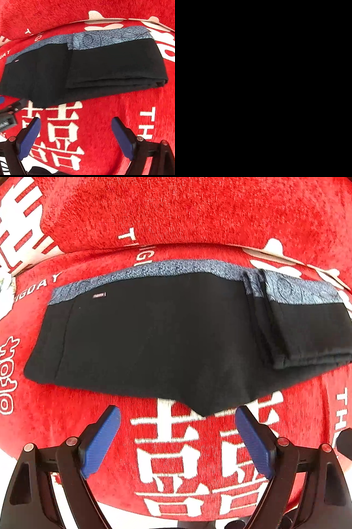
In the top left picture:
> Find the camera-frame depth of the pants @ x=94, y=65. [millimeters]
Roughly 192 mm.
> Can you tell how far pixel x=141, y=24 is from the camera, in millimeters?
I'd estimate 249 mm.
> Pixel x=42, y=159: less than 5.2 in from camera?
no
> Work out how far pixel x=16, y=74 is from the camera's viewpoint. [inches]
It's roughly 11.0 in from the lens.
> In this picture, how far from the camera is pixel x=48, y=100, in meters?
I'd estimate 0.218 m.
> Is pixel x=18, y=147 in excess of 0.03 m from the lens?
yes
